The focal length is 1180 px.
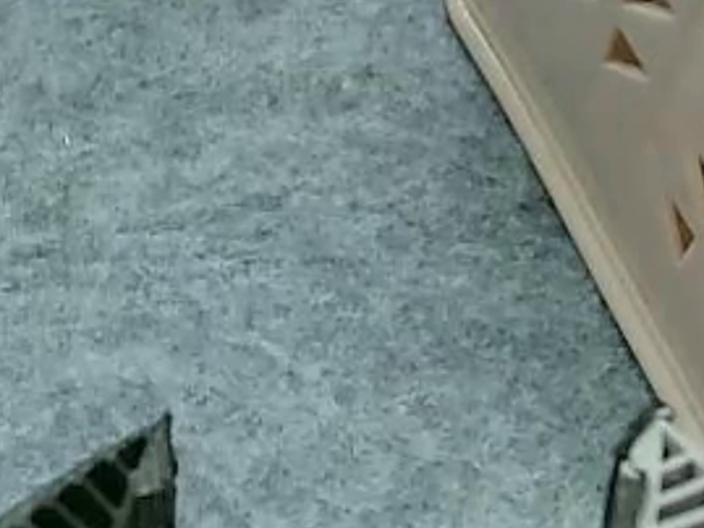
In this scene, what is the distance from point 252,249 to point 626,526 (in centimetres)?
12.3

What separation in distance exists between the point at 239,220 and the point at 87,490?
114 millimetres

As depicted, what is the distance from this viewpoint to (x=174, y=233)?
223mm

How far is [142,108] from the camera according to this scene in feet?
0.766

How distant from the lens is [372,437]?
0.207m

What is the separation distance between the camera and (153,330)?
215mm

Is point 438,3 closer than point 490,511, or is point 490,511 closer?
point 490,511

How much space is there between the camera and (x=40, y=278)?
0.720 feet

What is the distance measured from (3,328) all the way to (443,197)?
8.6cm

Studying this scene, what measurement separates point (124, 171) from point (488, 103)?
0.072 metres

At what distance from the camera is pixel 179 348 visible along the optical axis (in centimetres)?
21.4

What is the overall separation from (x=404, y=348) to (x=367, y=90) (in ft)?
0.178

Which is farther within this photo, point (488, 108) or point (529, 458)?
point (488, 108)

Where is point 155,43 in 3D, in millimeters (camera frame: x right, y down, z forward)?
(-40, -45, 239)

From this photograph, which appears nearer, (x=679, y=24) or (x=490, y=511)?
(x=679, y=24)

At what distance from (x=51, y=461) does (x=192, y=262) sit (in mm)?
45

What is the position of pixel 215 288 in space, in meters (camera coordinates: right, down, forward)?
(-0.025, 0.005, 0.218)

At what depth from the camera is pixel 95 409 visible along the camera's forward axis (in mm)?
209

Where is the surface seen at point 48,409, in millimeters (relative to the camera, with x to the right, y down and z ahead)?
(-55, 26, 209)

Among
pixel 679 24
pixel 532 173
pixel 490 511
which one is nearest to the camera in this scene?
pixel 679 24

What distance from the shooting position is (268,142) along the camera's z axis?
230 millimetres

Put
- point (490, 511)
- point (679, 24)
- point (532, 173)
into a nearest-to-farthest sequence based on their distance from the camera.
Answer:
point (679, 24) → point (490, 511) → point (532, 173)

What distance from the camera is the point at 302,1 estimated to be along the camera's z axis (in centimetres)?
24.3
